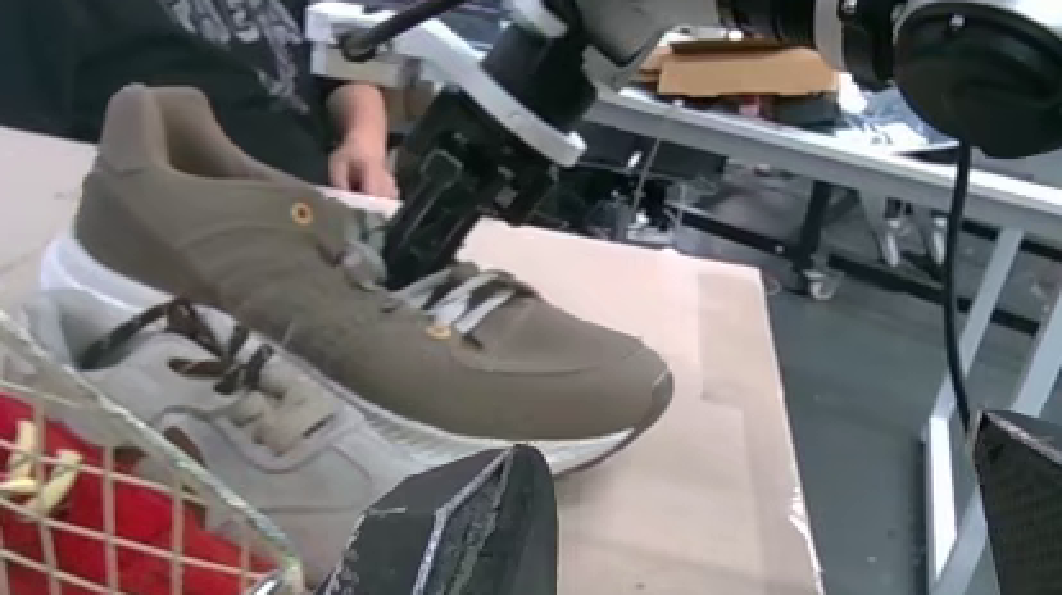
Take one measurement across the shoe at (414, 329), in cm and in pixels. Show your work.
Real size ≈ 21.3 cm
Edges: (88, 175), (637, 434)
Size in pixels = √((637 - 88)² + (434 - 175)²) = 607 px
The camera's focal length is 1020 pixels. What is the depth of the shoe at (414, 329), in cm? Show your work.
Depth = focal length · real size / size in pixels = 1020 · 21.3 / 607 = 35.8 cm
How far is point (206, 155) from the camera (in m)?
0.382
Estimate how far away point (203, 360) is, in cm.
32.0
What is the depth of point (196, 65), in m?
0.936
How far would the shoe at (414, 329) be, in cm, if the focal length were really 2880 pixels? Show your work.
Depth = focal length · real size / size in pixels = 2880 · 21.3 / 607 = 101.1 cm
